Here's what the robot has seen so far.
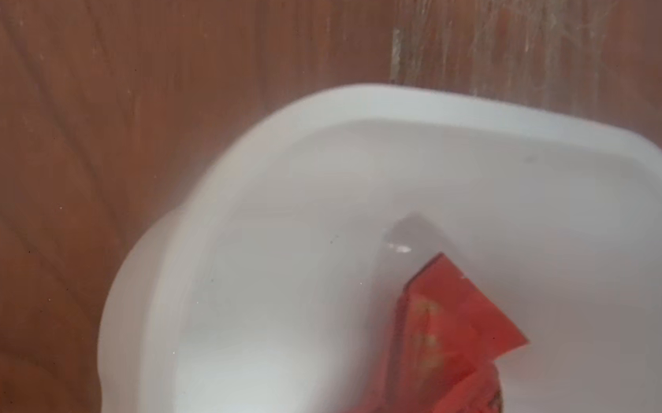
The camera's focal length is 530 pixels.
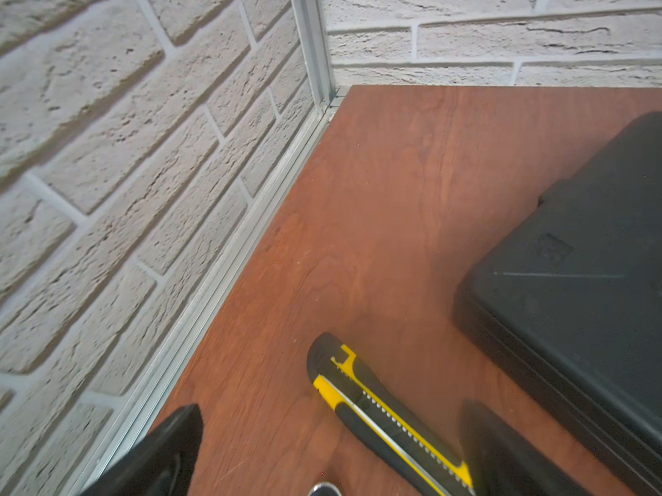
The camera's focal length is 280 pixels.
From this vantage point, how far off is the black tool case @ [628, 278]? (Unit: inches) 6
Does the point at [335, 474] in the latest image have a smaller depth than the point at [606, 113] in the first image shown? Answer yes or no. yes
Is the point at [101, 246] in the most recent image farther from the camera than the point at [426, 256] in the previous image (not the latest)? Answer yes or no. yes
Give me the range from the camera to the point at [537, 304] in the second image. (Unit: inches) 6
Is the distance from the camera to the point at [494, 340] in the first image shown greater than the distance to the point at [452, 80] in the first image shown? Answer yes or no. no
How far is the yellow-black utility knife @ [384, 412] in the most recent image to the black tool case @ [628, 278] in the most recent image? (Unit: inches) 7
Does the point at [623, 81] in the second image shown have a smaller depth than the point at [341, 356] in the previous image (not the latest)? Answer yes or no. no
